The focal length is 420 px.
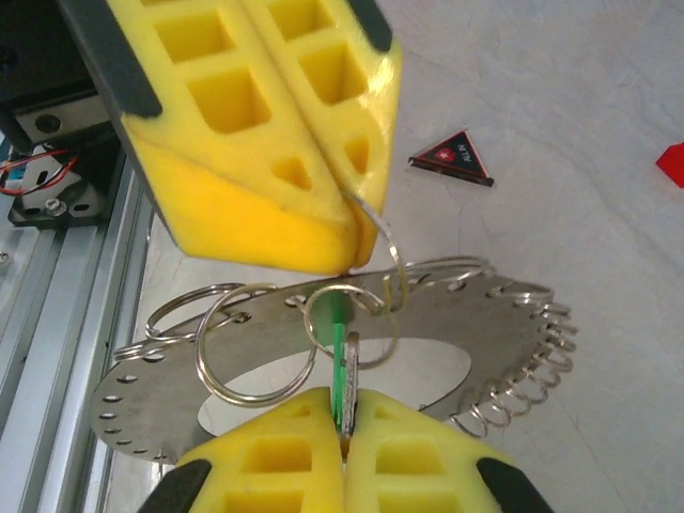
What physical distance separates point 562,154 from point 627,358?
184mm

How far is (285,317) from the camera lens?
0.310ft

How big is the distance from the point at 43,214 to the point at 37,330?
9.1cm

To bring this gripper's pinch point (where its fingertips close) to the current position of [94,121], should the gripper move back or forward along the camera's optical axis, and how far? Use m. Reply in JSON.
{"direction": "forward", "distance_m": 0.024}

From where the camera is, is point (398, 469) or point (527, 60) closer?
point (398, 469)

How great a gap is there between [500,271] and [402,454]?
0.795 feet

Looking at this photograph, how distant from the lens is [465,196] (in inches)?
13.01

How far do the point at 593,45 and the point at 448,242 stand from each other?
34.3 cm

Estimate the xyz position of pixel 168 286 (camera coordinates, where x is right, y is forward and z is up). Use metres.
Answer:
(-0.113, 0.279, -0.019)

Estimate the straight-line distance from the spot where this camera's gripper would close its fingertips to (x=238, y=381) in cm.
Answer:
16.6

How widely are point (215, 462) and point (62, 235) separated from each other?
30.6cm

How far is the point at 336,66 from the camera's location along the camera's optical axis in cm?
7.5

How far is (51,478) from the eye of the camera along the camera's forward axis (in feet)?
0.707

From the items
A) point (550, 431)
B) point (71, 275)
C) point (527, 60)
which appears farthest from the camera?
point (527, 60)

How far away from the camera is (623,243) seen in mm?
306

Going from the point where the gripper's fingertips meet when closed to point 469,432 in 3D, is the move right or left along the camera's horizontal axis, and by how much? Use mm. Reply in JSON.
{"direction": "right", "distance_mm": 72}

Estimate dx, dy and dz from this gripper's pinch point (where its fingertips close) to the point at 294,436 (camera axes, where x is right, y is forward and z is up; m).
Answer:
(-0.009, -0.021, 0.004)

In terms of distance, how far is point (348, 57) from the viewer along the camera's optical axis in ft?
0.243

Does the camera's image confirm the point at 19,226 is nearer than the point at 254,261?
No

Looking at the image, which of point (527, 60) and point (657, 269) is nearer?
point (657, 269)

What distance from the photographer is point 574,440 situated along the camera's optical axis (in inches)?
8.99

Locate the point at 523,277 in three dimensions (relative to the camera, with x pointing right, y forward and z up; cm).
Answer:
(12.8, 28.8, -1.3)

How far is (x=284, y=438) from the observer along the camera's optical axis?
7.1 centimetres

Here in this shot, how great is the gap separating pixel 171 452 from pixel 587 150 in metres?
0.388

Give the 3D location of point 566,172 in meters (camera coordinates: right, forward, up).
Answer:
(0.191, 0.347, 0.071)

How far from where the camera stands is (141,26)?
0.063 meters

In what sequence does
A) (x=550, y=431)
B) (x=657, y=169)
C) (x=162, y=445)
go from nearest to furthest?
(x=162, y=445)
(x=550, y=431)
(x=657, y=169)
